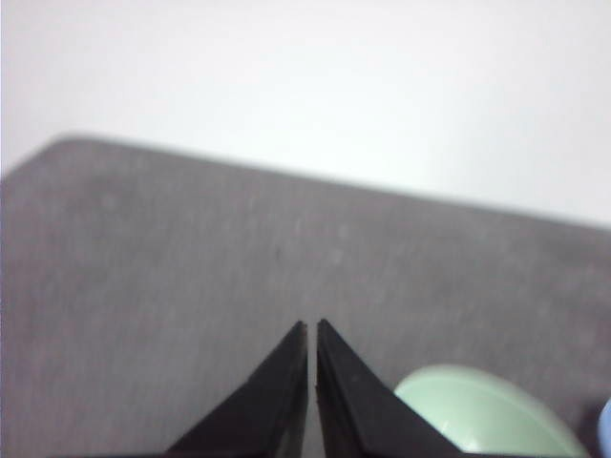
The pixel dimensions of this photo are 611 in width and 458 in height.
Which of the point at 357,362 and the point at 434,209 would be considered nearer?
the point at 357,362

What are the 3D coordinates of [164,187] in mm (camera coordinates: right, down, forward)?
(-212, -60, 621)

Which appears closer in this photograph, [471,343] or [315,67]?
[471,343]

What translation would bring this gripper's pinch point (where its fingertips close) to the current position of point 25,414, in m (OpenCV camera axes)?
(-0.189, 0.091, 0.160)

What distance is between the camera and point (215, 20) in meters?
0.645

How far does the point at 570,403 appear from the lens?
40.5 cm

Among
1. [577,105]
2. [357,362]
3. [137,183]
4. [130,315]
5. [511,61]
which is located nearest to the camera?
[357,362]

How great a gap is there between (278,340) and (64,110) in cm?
54.6

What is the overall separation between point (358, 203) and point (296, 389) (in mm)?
637

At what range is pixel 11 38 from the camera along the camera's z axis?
631 mm

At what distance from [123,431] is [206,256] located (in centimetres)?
22.8

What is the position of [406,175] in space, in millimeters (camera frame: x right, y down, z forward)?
(171, -100, 795)

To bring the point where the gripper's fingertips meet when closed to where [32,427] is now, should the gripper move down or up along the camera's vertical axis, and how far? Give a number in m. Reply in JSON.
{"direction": "down", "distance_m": 0.097}

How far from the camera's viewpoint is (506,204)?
84.5 centimetres

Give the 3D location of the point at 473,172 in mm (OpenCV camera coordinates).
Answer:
(297, -107, 806)

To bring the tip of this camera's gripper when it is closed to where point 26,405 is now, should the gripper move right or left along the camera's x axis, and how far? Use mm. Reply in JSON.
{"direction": "left", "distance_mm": 191}

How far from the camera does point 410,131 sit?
75.6 cm

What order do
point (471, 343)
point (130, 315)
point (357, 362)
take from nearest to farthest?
point (357, 362)
point (130, 315)
point (471, 343)

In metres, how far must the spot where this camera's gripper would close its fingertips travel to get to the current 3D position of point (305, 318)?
0.313

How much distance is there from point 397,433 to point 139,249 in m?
0.452

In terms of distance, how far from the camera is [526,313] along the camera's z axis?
1.730 ft

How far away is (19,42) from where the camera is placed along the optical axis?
634mm

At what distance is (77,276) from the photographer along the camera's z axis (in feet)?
1.359

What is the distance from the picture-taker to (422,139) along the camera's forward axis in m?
0.766

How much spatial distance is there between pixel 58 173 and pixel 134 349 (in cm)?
35.9

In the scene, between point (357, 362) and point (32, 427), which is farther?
point (32, 427)

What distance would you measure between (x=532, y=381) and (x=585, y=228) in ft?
1.829
